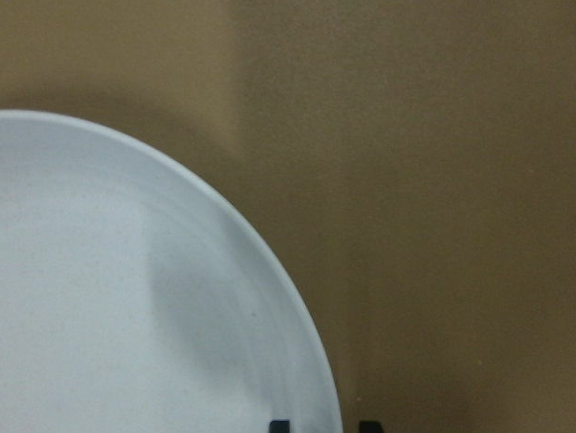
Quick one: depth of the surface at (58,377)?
6.8 inches
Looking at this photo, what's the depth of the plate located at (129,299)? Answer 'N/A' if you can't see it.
6.6 inches
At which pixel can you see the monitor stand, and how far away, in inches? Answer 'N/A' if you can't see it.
N/A
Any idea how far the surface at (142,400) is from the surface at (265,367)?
2.1 inches
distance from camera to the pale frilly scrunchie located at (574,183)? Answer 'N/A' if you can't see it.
N/A
